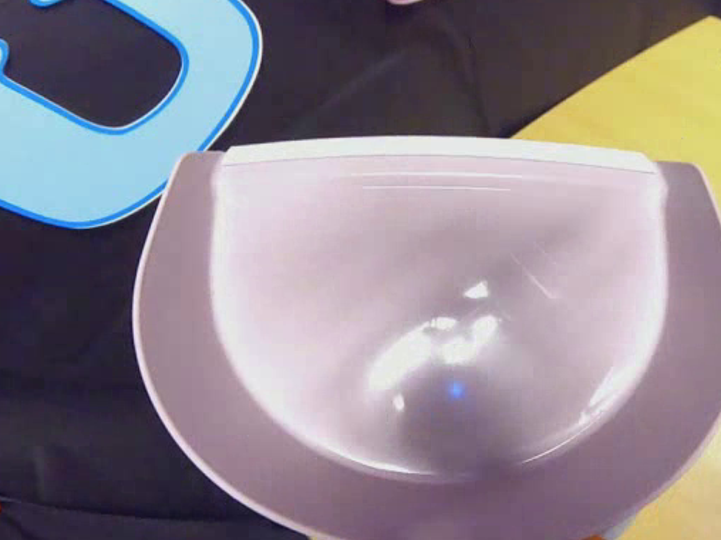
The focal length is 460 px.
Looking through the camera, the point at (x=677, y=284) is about 13.5 cm away.
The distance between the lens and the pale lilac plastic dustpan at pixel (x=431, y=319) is 15.6 cm.
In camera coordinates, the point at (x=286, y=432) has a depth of 14.5 cm.
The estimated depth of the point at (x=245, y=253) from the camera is 16.9 cm.
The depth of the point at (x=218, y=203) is 17.4 cm.
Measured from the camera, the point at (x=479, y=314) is 15.4 cm away.
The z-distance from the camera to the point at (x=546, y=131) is 46.5 cm.
